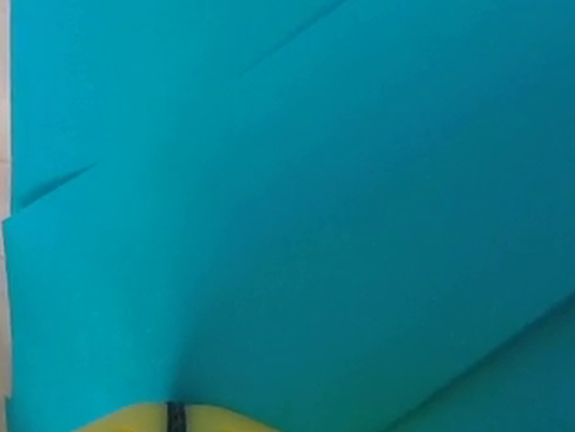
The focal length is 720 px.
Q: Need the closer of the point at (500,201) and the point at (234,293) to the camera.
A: point at (500,201)
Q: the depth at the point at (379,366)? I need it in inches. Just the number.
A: 2.8
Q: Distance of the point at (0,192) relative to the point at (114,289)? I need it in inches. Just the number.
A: 1.2
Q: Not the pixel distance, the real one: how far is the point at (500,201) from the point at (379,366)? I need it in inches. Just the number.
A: 0.8
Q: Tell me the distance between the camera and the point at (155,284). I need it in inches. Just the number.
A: 3.5
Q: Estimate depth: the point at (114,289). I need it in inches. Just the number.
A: 3.7
